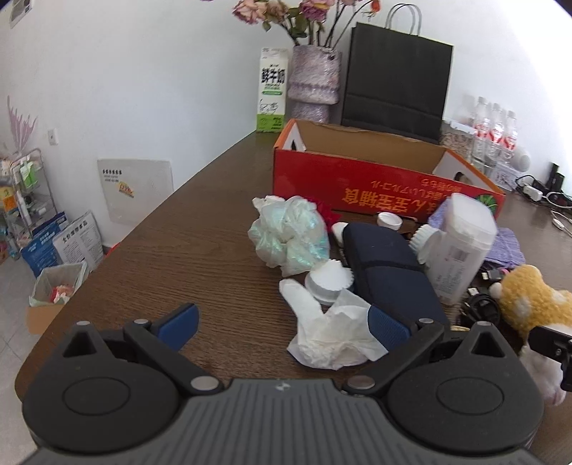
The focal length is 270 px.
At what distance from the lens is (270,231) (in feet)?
0.658

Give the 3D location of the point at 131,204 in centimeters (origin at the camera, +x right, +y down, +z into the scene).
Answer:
(-67.5, -15.2, 103.5)

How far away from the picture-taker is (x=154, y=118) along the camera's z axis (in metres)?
0.802

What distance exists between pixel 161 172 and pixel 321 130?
723 millimetres

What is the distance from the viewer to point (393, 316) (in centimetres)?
10.8

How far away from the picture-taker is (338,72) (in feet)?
1.828

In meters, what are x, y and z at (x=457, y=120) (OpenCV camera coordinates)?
(0.511, -0.351, 0.610)

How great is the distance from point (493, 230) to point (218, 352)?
223mm

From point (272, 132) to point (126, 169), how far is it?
2.222 feet

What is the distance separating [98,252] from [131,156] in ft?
2.069

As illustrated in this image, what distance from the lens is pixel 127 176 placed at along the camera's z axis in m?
0.956

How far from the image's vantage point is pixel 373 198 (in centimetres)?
30.9

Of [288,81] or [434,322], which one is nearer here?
[434,322]

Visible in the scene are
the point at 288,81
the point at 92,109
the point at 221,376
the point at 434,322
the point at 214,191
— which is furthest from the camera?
the point at 92,109

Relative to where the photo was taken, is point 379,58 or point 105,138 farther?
point 105,138

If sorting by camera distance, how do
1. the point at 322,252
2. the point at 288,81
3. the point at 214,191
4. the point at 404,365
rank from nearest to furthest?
1. the point at 404,365
2. the point at 322,252
3. the point at 214,191
4. the point at 288,81

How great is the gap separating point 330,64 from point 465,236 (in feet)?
1.808

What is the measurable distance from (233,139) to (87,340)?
82.0cm

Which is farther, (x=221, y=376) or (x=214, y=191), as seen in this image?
(x=214, y=191)

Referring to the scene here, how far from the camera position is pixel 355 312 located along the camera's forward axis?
0.154 m

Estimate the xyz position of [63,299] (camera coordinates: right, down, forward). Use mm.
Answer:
(-749, 206, 659)

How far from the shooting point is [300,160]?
11.43 inches

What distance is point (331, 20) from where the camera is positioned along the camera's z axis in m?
0.470
